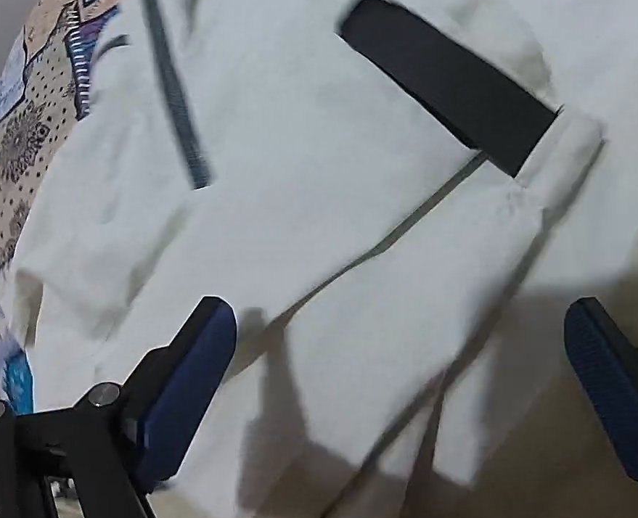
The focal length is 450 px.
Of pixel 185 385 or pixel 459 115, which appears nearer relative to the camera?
pixel 185 385

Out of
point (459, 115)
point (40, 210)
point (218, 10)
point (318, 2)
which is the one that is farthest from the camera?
point (40, 210)

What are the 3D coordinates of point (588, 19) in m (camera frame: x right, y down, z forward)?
(0.092, -0.082, 0.118)

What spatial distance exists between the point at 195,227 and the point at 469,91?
0.13 meters

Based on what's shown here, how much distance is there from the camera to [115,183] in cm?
22.8

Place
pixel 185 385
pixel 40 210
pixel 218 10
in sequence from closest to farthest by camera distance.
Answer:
pixel 185 385 → pixel 218 10 → pixel 40 210

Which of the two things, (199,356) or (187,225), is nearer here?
(199,356)

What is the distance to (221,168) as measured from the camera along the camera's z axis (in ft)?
0.62

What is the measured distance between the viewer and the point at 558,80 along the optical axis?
12.5 cm

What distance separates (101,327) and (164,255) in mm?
80

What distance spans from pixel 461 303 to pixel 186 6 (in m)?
0.21

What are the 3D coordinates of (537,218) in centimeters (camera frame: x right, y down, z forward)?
(5.7, -1.0, 10.7)

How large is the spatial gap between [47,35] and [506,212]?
1.864 ft

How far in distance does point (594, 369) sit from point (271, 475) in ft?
0.32

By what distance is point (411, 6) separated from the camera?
0.508 feet

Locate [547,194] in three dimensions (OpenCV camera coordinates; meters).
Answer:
(0.060, -0.016, 0.106)

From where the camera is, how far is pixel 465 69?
112mm

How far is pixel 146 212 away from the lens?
0.21 metres

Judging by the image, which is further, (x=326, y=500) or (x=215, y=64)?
(x=215, y=64)

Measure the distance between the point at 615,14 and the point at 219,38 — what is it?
0.18 metres

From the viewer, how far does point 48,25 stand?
430mm

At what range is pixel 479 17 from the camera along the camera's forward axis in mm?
140

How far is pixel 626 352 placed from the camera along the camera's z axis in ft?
0.24
